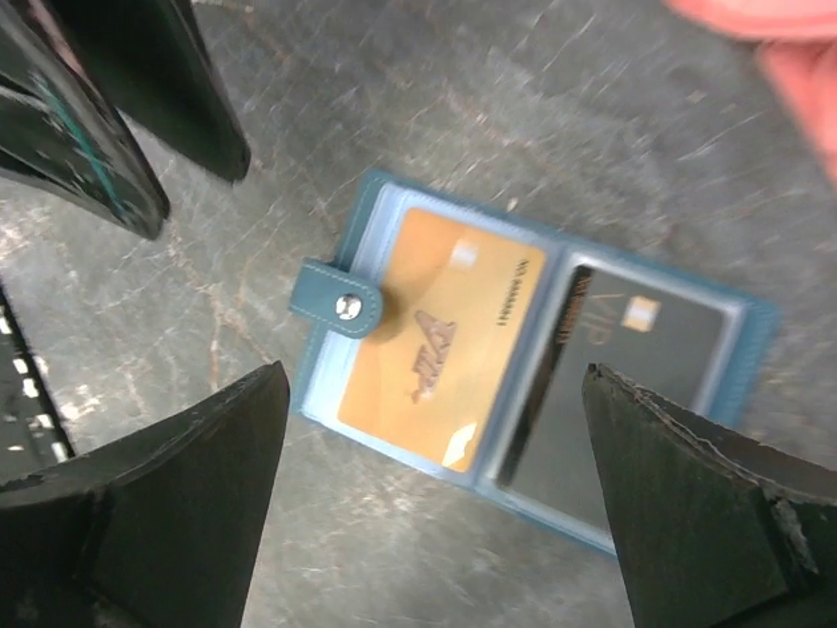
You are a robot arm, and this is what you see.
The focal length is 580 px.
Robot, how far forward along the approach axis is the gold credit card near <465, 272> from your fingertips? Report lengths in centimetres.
6.1cm.
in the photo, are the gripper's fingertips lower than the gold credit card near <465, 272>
Yes.
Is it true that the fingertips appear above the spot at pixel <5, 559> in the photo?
Yes.
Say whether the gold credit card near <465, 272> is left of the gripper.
No.
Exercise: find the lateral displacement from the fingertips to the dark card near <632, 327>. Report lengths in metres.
Right 0.069m.
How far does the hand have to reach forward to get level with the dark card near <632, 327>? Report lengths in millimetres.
41mm.
